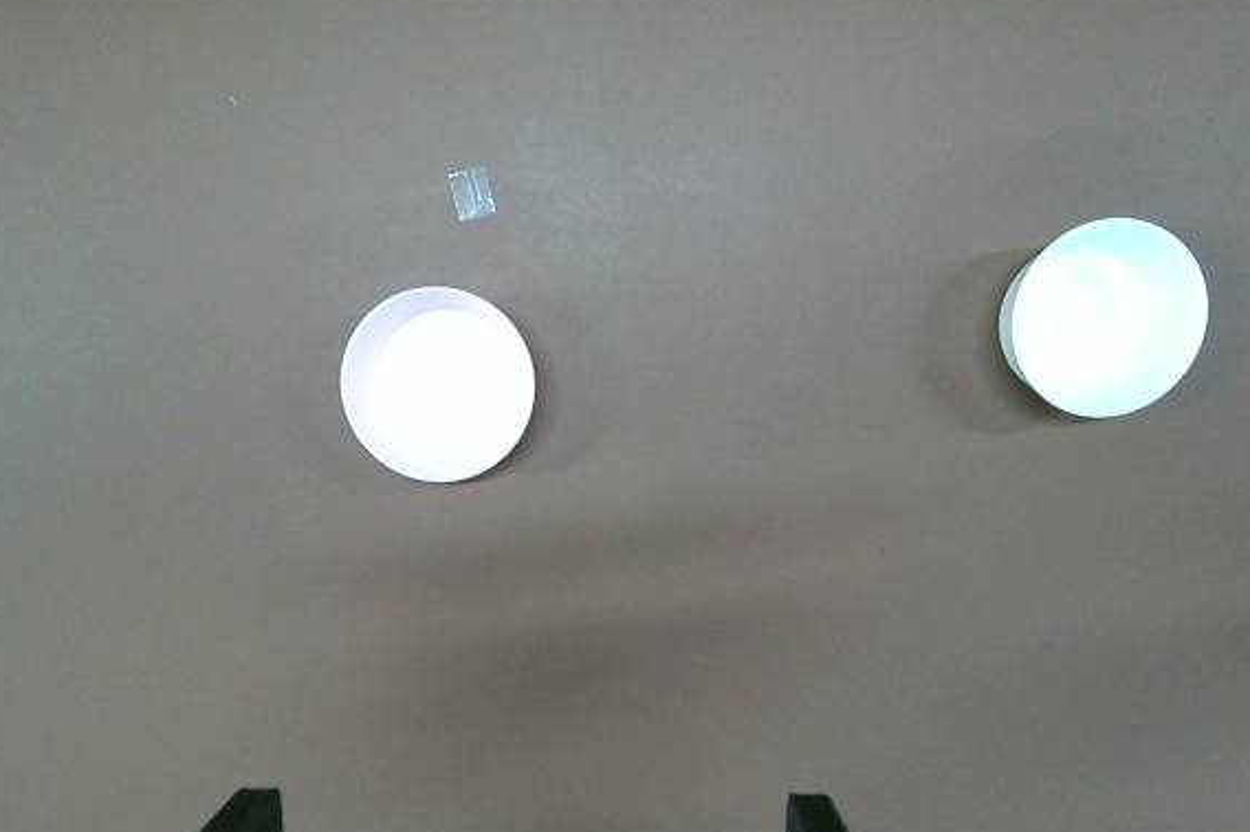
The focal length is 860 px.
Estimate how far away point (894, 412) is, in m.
0.56
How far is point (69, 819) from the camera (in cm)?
63.1
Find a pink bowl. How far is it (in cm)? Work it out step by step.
Location: (436, 381)
Endpoints: (437, 287), (437, 483)
Span in pixels = 483 − 287 = 196 px
Actual span ≈ 12.6 cm
Depth = focal length × actual span ÷ span in pixels = 860 × 12.6 ÷ 196 = 55.3 cm
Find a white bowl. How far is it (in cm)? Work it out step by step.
Location: (1108, 315)
Endpoints: (1040, 250), (1176, 386)
Span in pixels = √((1176 − 1040)² + (386 − 250)²) = 192 px
Actual span ≈ 11.5 cm
Depth = focal length × actual span ÷ span in pixels = 860 × 11.5 ÷ 192 = 51.5 cm
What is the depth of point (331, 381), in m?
0.56
